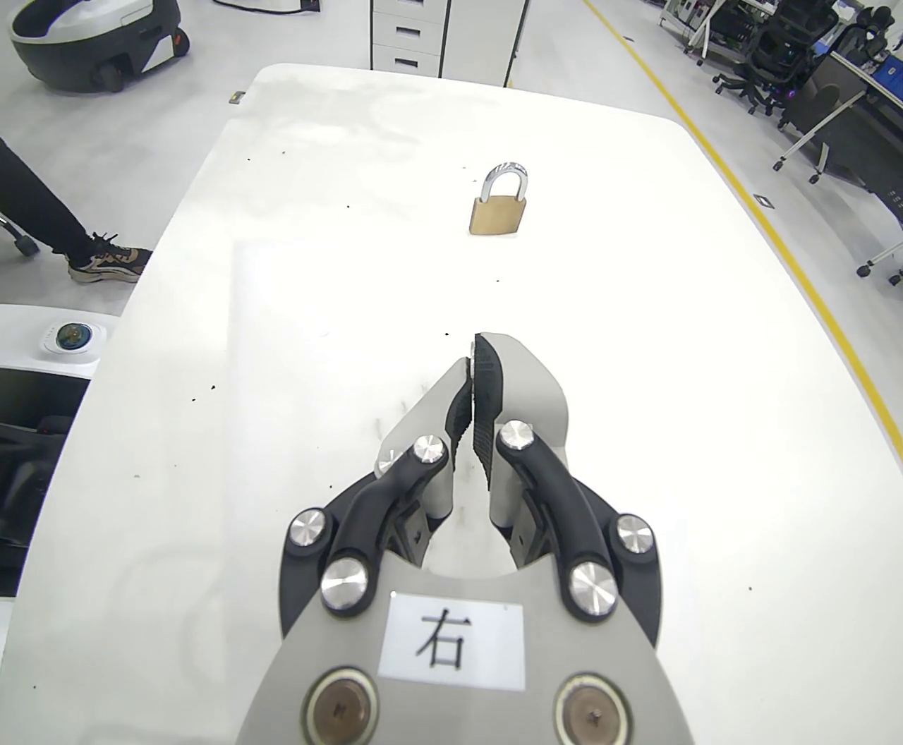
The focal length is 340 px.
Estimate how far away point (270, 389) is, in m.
0.197
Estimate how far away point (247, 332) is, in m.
0.215
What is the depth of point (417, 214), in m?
0.293
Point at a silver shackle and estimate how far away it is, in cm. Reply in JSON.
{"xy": [499, 169], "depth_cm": 24.9}
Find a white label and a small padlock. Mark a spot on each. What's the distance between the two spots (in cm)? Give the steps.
White label: at (437, 640), depth ~ 4.9 cm
Small padlock: at (497, 216), depth ~ 28.1 cm
Gap in the image plane ~ 16.6 cm
Depth gap = 28.1 - 4.9 = 23.2 cm
Total distance = sqrt(gap in the image plane**2 + depth gap**2) = sqrt(16.6**2 + 23.2**2) = 28.5 cm
